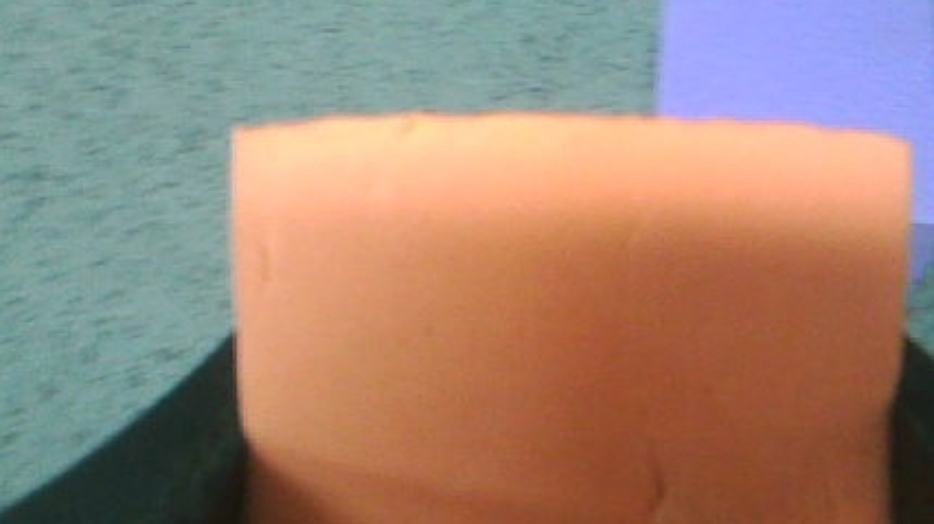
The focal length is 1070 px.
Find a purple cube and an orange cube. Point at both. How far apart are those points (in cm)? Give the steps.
Purple cube: at (805, 90), depth ~ 23.2 cm
Orange cube: at (566, 336), depth ~ 8.4 cm
Offset in the image plane ~ 5.7 cm
Depth offset = 23.2 - 8.4 = 14.8 cm
Straight-line distance = sqrt(offset in the image plane**2 + depth offset**2) = sqrt(5.7**2 + 14.8**2) = 15.9 cm
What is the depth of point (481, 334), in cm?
8.4
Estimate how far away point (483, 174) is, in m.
0.084
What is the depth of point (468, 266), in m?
0.084
